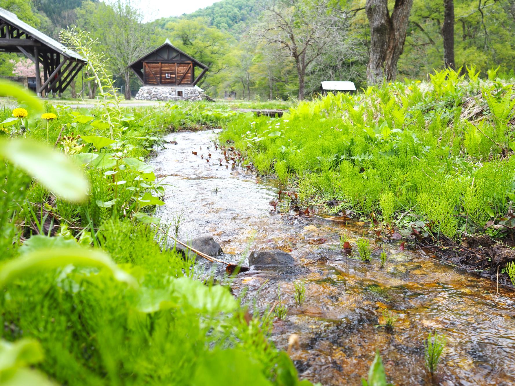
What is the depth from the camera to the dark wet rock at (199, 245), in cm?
236.9
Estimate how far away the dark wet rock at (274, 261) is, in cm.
223.6
